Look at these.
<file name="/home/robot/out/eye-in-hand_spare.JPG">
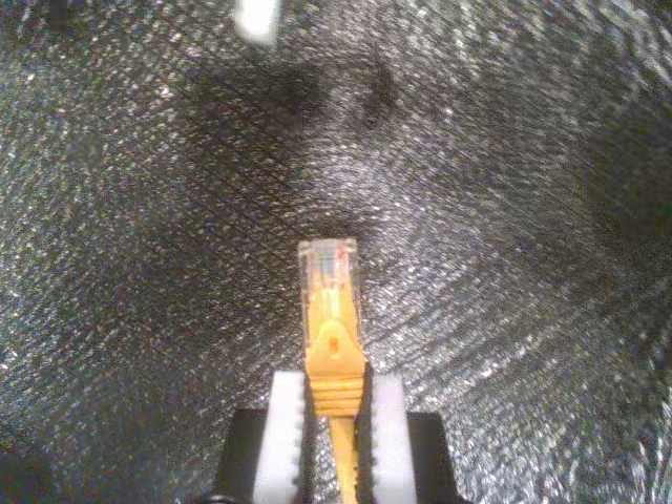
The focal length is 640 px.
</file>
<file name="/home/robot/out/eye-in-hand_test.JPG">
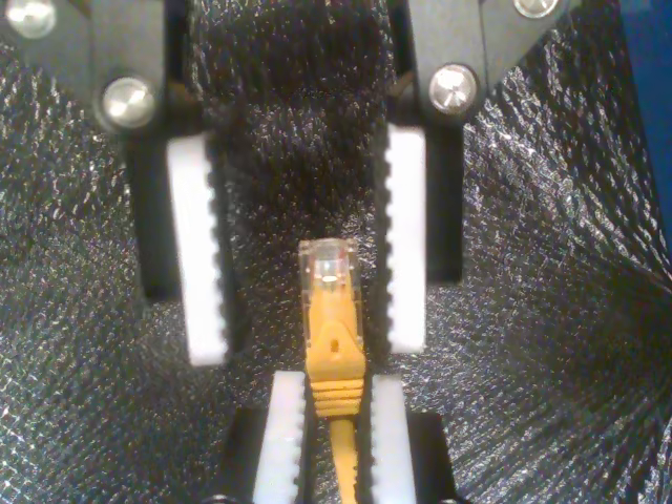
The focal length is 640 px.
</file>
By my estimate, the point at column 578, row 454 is 398 mm from the camera.
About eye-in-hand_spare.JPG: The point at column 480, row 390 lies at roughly 363 mm from the camera.
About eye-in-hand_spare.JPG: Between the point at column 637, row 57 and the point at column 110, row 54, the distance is 293 mm.
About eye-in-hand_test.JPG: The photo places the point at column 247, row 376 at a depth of 398 mm.
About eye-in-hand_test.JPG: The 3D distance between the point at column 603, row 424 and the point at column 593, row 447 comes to 16 mm.
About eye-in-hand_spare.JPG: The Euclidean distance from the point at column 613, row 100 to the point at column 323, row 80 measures 165 mm.
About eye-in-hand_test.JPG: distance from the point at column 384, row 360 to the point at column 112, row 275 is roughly 179 mm
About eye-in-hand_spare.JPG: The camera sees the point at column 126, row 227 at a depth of 352 mm.
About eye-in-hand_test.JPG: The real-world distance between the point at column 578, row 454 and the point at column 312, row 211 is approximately 224 mm.
